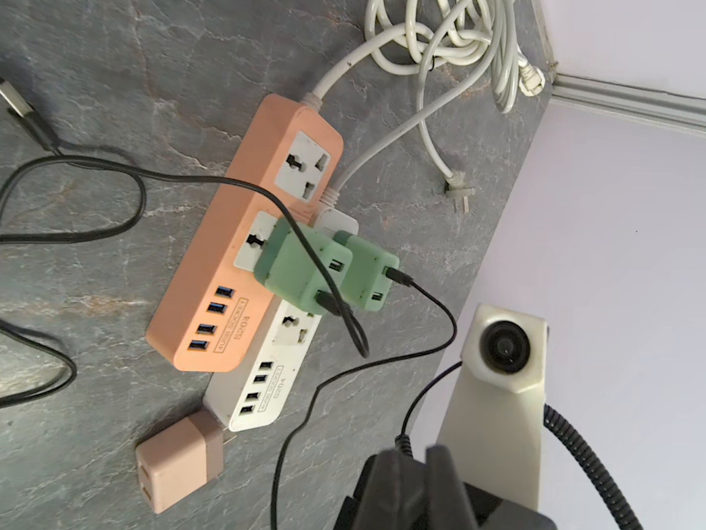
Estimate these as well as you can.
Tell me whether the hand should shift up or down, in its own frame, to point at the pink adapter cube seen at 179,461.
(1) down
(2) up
(1) down

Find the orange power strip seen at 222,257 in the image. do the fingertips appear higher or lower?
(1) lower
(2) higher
(1) lower

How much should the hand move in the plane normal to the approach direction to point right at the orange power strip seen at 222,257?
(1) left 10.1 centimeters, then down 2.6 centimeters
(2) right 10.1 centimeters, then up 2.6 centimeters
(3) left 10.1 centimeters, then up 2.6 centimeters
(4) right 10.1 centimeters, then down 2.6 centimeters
(1) left 10.1 centimeters, then down 2.6 centimeters

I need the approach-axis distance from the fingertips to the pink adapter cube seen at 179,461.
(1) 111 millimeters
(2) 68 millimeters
(1) 111 millimeters

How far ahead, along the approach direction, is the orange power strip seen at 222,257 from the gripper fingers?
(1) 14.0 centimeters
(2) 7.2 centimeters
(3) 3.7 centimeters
(1) 14.0 centimeters

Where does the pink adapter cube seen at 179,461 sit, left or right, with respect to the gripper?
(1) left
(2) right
(1) left

